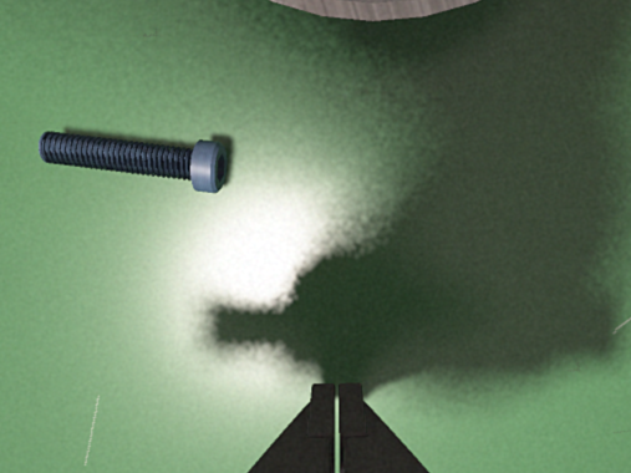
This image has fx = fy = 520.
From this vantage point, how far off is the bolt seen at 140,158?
125 mm
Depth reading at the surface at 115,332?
142 mm
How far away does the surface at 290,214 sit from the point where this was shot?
133 mm
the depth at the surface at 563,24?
121 mm
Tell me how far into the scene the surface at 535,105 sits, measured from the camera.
124 mm
